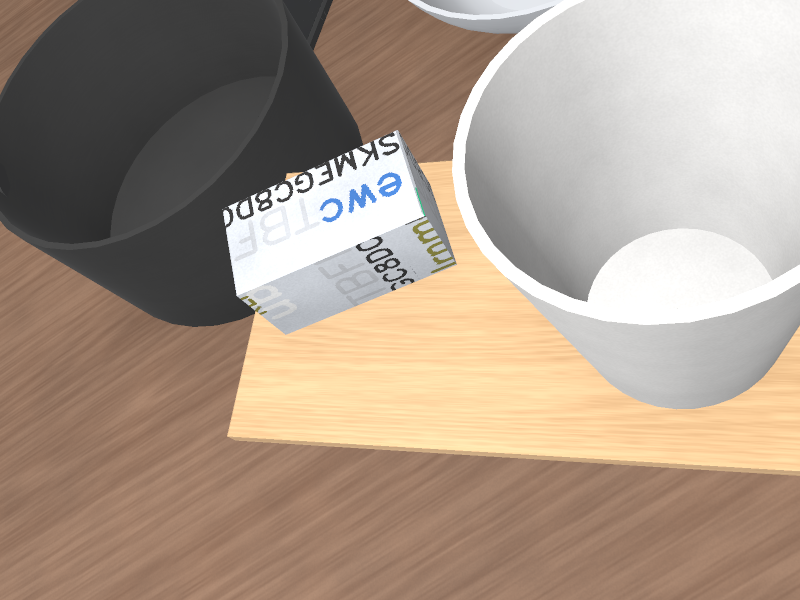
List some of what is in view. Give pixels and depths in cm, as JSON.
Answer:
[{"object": "pot", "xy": [156, 137], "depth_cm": 49.8}]

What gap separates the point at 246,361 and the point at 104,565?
15.6 centimetres

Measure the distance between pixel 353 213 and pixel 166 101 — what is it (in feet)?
0.879

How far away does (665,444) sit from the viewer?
9.62 inches

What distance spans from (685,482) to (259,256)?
7.29 inches

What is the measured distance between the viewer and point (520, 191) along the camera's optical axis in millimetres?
218

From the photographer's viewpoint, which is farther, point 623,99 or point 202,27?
point 202,27

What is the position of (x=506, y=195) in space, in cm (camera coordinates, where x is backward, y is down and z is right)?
(-21.0, -2.7, 2.8)

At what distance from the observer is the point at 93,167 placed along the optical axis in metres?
0.471

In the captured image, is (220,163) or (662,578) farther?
(220,163)

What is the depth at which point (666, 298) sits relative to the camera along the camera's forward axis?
0.259m

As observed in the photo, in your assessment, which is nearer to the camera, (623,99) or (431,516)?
(623,99)

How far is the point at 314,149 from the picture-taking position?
1.248 ft

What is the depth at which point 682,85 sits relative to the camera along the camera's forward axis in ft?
0.706

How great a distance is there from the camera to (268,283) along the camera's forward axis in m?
0.276

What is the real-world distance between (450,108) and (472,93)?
0.243 metres

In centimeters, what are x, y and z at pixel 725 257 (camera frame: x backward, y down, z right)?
(-25.8, -1.4, 10.4)

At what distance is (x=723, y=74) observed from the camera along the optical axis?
0.207 m
